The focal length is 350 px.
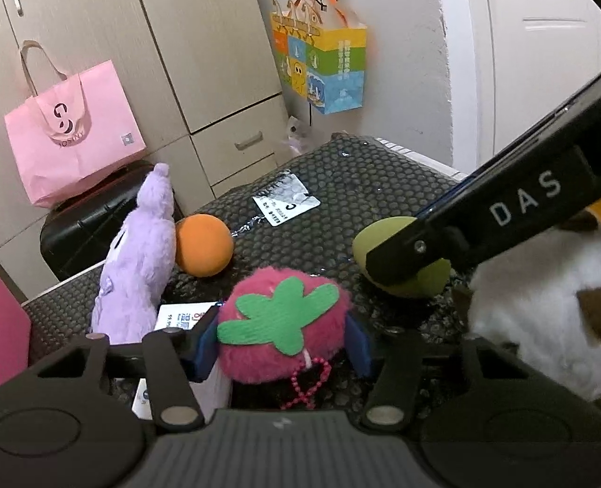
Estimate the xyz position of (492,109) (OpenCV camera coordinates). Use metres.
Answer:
(0.417, -0.283, 0.632)

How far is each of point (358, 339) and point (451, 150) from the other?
63.9 cm

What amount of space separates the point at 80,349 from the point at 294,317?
0.085m

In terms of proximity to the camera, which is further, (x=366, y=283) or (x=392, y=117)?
(x=392, y=117)

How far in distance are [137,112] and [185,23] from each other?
0.288 meters

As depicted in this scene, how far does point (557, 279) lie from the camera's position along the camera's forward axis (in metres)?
0.094

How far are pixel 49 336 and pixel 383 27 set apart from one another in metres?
0.738

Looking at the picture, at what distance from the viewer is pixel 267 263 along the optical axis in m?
0.221

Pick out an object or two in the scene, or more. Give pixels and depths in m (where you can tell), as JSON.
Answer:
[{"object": "pink bead chain", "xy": [308, 382]}, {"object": "small white box", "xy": [182, 318], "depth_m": 0.169}, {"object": "fuzzy pink strawberry plush", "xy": [283, 323], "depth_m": 0.140}]

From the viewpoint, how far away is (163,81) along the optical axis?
2.759ft

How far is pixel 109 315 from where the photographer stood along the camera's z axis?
6.29 inches

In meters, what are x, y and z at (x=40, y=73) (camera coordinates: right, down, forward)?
(-0.648, -0.427, 0.620)

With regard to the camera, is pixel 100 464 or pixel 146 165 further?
pixel 146 165

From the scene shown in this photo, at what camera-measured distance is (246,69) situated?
3.188ft

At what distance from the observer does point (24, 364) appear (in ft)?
0.589

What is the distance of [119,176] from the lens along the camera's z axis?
2.523 ft

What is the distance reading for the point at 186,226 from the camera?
0.676 feet

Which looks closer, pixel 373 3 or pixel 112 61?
pixel 373 3
